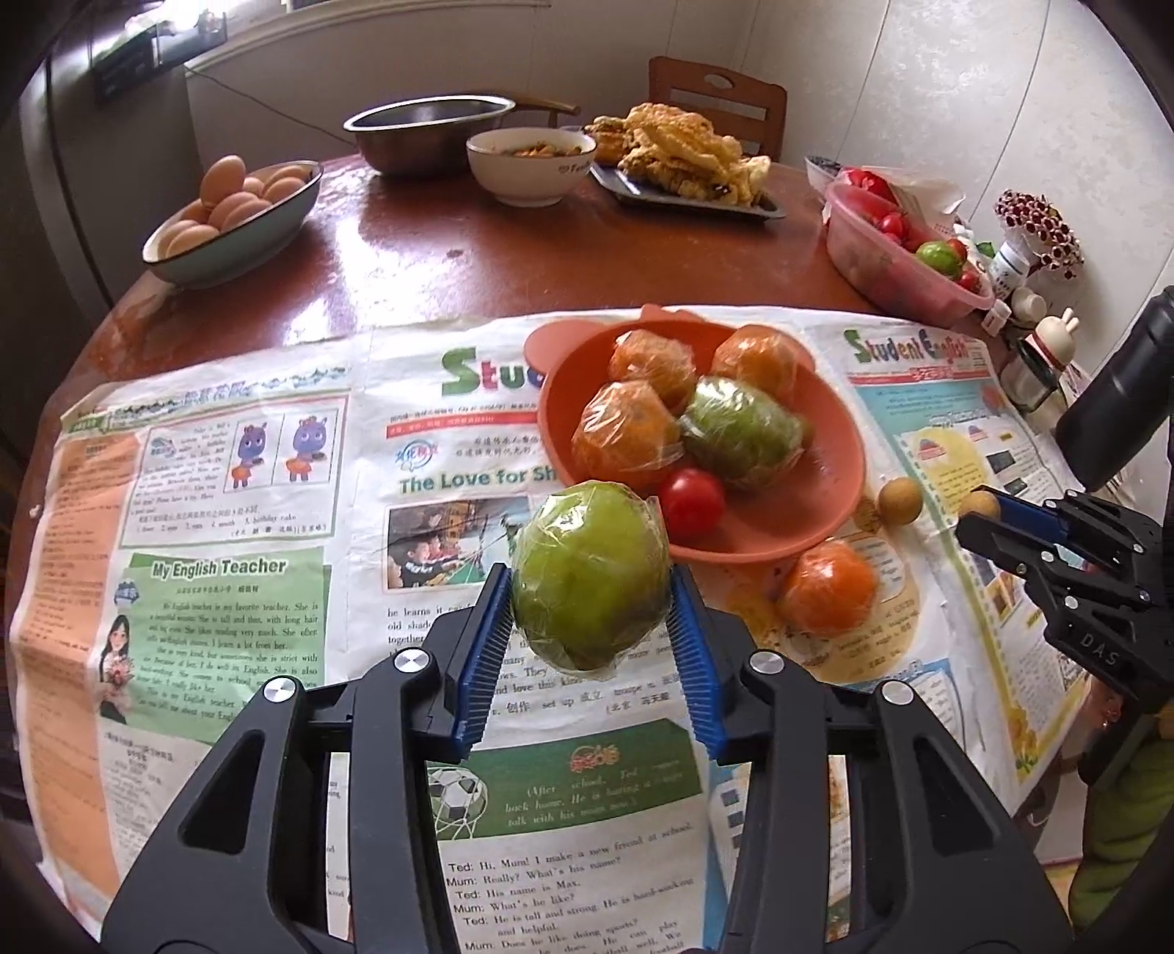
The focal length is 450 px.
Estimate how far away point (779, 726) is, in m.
0.061
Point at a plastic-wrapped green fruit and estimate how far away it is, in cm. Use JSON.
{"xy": [591, 573], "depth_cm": 10.0}
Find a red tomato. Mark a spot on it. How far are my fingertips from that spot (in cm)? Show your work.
Where the fingertips would meet: at (585, 588), depth ≈ 13.1 cm
Red tomato: at (692, 501), depth ≈ 16.6 cm
Forward = object depth − fingertip depth = 16.6 − 13.1 = 3.5 cm
Right of the fingertips ≈ 4.0 cm
Down from the fingertips ≈ -2.3 cm
Total distance = √(forward² + right² + down²) = √(3.5² + 4.0² + (-2.3)²) = 5.8 cm
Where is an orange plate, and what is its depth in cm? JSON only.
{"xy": [830, 470], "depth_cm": 20.3}
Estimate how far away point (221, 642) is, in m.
0.130
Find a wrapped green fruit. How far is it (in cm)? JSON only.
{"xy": [742, 434], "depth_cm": 17.3}
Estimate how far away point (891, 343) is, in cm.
29.3
